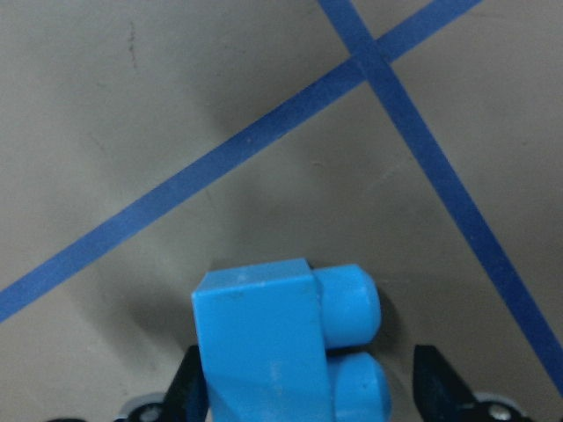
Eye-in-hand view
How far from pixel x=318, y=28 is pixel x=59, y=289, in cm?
14 cm

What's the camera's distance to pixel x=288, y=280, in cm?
12 cm

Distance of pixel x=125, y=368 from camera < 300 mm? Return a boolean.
True

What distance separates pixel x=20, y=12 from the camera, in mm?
145 mm

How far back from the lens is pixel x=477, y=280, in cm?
15 cm

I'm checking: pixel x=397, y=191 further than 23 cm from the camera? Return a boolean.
False

